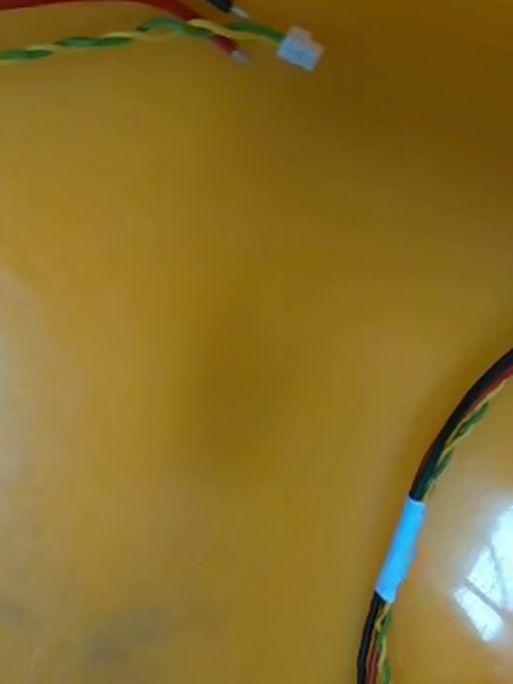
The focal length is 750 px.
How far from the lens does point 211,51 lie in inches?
4.46

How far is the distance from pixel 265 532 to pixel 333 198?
65 mm

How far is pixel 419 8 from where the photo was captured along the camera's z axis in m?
0.113

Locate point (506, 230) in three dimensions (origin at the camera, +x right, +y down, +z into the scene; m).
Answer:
(0.042, -0.019, 0.127)

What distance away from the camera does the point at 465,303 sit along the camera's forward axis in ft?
0.428

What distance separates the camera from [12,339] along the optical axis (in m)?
0.127

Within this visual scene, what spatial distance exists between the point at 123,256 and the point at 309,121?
3.7 centimetres

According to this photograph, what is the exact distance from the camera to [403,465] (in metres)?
0.141

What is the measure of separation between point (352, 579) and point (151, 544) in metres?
0.041

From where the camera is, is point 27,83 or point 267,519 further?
point 267,519

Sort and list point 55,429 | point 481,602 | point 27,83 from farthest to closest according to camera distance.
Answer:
point 481,602
point 55,429
point 27,83

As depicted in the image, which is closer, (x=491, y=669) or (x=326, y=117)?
(x=326, y=117)

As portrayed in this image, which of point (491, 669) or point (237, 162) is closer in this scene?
point (237, 162)

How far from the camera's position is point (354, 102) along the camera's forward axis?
11.7 centimetres

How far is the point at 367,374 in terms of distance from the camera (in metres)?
0.134

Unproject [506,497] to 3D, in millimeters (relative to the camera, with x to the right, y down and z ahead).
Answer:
(49, 30, 145)

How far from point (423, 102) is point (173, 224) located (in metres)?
0.044

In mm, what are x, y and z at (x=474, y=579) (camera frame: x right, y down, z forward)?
(45, 49, 152)

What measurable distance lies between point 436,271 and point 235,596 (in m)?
0.076

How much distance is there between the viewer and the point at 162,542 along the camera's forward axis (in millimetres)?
144

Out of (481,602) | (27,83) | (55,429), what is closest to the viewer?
(27,83)

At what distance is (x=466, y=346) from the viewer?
0.133 metres
